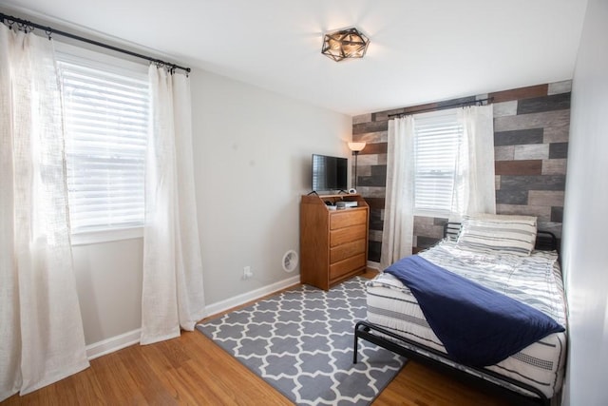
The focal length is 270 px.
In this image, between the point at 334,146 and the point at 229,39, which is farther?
the point at 334,146

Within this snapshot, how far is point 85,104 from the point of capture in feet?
6.82

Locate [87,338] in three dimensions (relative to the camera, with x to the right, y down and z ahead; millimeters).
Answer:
(-1708, 1066, 2141)

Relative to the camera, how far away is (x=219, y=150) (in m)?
2.88

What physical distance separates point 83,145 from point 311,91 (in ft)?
7.81

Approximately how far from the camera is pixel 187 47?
2246mm

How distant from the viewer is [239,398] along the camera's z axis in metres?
1.77

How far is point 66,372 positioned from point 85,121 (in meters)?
1.85

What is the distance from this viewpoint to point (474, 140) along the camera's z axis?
3357 millimetres

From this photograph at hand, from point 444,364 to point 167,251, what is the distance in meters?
2.26

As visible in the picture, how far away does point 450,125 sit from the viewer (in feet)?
11.9

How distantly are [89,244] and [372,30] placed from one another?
2.69 meters

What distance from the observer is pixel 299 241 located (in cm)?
378

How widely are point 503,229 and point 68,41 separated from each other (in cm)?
427

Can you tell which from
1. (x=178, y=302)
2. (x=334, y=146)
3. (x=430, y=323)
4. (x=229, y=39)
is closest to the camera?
(x=430, y=323)

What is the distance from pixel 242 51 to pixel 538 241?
12.0 ft

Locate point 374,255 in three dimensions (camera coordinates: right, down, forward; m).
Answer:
(1.16, 0.85, 4.42)

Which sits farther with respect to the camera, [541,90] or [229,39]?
[541,90]

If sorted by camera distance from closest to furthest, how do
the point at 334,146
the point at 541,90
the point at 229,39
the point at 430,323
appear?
the point at 430,323
the point at 229,39
the point at 541,90
the point at 334,146

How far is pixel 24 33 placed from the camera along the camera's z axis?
176 cm

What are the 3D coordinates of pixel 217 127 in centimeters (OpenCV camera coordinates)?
(-91, -79, 284)

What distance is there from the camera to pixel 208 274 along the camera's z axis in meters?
2.84
